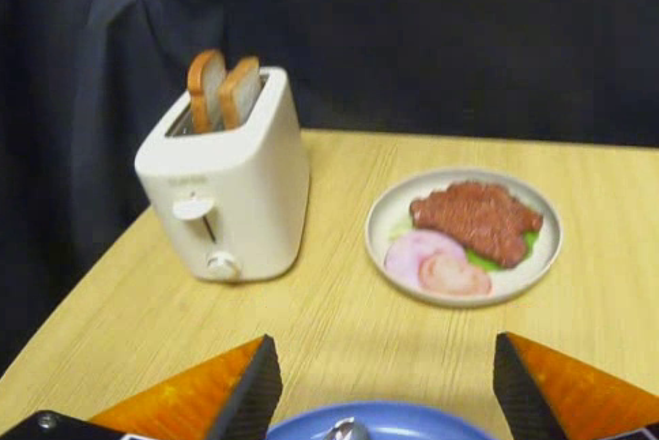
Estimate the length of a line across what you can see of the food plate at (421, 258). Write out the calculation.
True span: about 20.5 cm
Edge pixels: (366, 237), (561, 237)
Apparent span = 561 - 366 = 195 px
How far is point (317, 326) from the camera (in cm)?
36.7
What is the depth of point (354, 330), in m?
0.36
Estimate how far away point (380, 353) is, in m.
0.34
